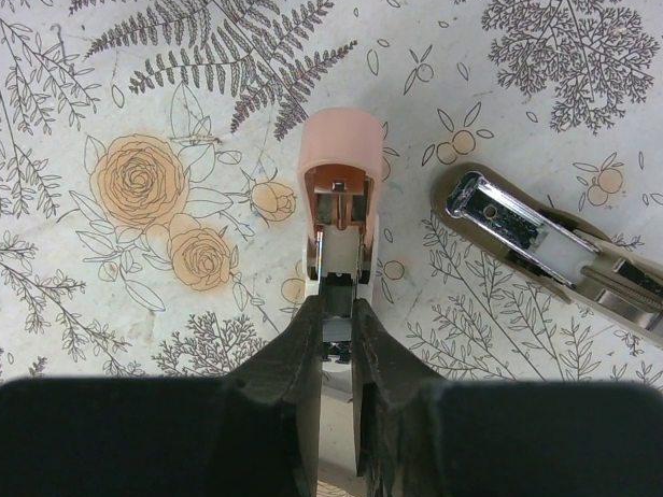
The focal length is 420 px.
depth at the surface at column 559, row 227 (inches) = 5.8
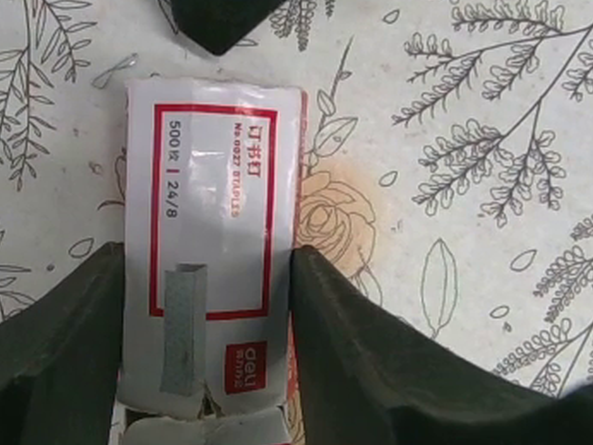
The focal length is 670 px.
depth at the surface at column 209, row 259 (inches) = 5.2
